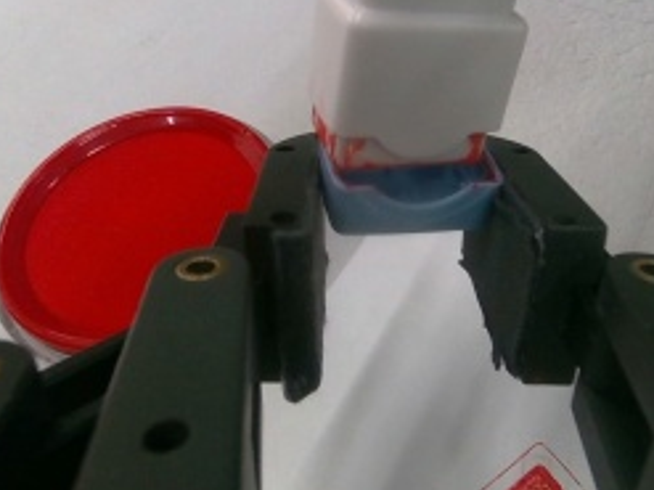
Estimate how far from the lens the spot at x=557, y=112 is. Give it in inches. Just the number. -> 6.7
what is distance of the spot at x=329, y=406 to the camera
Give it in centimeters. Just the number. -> 13.2
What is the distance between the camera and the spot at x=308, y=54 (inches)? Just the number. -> 7.8
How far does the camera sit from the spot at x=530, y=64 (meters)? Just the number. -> 0.183
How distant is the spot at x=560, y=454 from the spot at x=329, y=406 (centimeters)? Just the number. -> 5.1
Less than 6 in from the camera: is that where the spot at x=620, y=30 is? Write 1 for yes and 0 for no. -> 0
